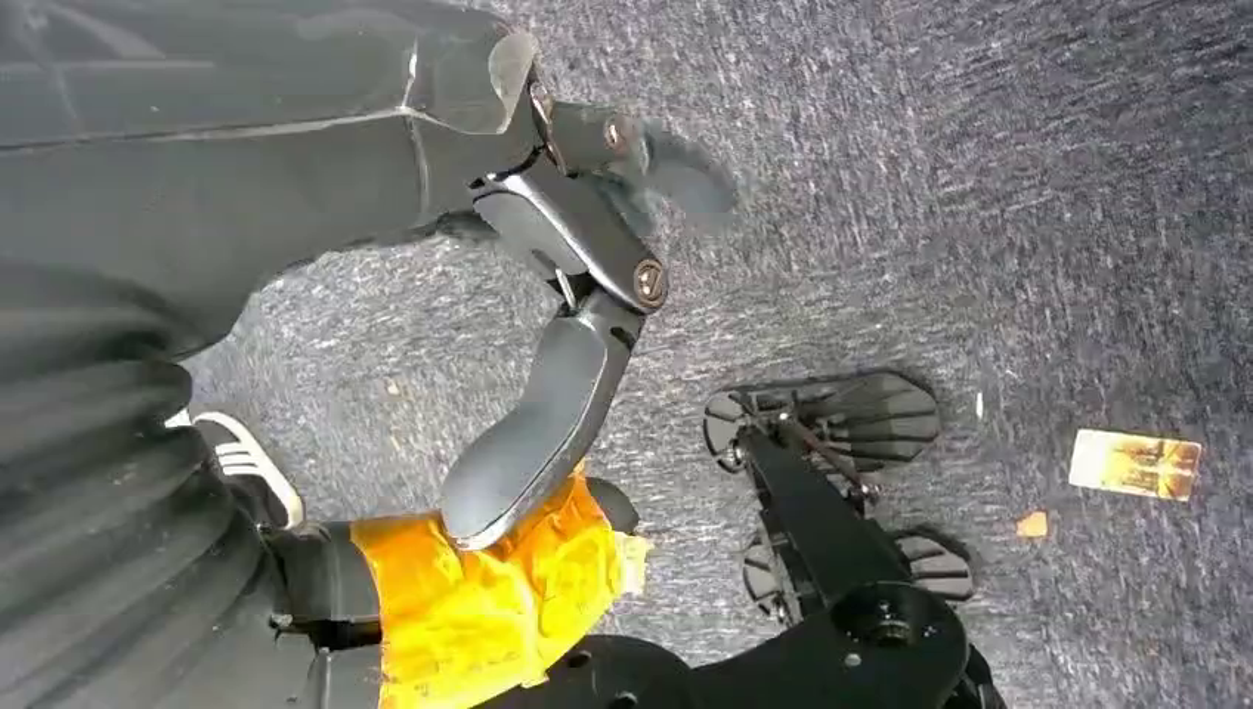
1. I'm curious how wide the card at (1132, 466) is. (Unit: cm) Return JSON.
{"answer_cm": 5.3}
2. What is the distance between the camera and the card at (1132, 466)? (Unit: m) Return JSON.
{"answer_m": 0.535}
